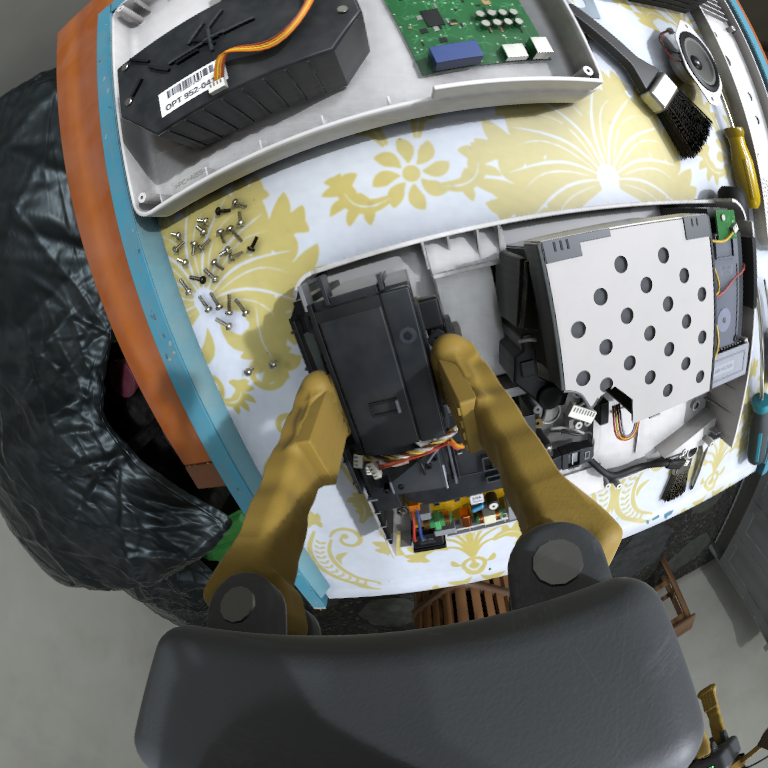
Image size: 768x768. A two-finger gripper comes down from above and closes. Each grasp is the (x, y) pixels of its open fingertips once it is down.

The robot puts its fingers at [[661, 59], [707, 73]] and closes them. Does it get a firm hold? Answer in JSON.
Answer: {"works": true}

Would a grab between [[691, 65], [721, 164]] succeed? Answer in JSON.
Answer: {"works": false, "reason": "finger_hits_object"}

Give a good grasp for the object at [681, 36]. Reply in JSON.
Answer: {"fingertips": [[666, 23], [701, 114]]}

